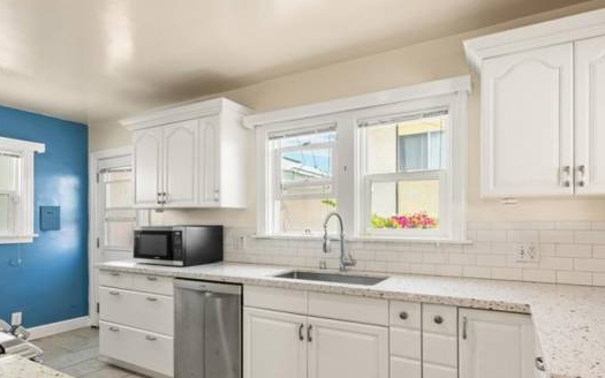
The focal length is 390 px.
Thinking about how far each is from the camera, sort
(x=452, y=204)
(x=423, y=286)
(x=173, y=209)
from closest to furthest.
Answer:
(x=423, y=286), (x=452, y=204), (x=173, y=209)

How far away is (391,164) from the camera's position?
2.85 m

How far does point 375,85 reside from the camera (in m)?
2.88

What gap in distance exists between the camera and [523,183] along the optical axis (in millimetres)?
2021

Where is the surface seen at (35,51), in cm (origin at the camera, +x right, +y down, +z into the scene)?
(-187, -95, 279)

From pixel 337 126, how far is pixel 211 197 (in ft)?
3.81

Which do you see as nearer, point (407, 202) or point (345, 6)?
point (345, 6)

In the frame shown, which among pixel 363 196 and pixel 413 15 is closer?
pixel 413 15

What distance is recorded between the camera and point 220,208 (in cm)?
330

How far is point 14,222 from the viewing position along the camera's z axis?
156 inches

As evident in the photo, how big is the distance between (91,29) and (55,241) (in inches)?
109

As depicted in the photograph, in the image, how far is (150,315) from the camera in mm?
2951

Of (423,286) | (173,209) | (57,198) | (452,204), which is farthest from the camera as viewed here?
(57,198)

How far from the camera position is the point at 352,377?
6.93ft

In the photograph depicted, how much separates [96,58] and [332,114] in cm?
178

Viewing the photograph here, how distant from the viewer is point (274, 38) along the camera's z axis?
2.65 meters

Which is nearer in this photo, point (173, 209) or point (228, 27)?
point (228, 27)

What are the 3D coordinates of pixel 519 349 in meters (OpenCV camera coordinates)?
(0.98, 0.73, 1.73)

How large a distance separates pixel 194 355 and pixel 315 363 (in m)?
0.97

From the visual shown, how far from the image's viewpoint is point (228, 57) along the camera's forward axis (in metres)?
2.93

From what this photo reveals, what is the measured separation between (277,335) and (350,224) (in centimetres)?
97

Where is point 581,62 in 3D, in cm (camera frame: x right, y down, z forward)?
(131, -58, 194)

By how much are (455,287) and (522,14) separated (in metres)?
1.61
